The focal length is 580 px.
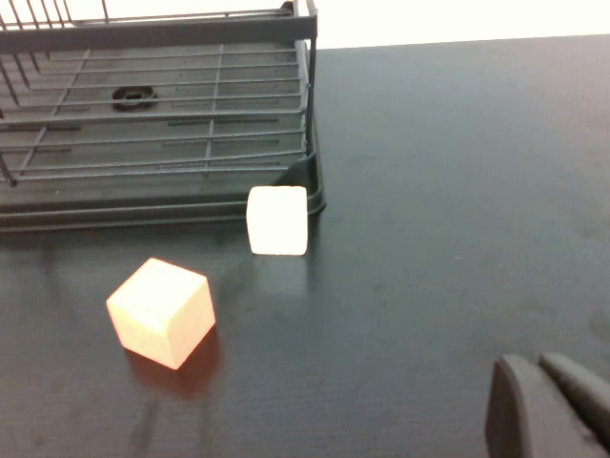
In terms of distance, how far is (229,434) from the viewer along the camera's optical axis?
0.946 ft

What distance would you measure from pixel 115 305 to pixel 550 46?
56.4 centimetres

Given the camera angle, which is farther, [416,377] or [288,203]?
[288,203]

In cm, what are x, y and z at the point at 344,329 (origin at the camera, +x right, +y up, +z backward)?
(2.4, -5.2, -33.9)

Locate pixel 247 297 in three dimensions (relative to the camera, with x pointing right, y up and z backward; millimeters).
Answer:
(-35, -35, -358)

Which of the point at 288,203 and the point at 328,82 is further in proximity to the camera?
the point at 328,82

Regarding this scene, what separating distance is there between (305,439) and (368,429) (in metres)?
0.032

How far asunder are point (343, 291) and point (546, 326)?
0.395 feet

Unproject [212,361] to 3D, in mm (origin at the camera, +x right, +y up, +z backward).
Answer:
(-51, -66, -321)

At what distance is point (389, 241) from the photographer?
398mm

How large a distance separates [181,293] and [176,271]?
1.7 cm

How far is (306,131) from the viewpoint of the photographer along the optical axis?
0.425 m

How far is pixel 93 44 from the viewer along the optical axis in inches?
12.76

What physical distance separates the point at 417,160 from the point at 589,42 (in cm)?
33.2

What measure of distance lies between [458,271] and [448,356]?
0.233 feet

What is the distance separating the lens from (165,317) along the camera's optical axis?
295mm

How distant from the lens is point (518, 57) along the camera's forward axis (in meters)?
0.622

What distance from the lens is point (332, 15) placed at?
0.650 meters

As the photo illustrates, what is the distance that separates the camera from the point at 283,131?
48.0 cm

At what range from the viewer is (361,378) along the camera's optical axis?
1.029ft

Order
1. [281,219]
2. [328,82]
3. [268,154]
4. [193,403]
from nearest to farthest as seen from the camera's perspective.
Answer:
[193,403] < [281,219] < [268,154] < [328,82]

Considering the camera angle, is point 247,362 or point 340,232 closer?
point 247,362

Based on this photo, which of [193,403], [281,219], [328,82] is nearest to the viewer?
[193,403]
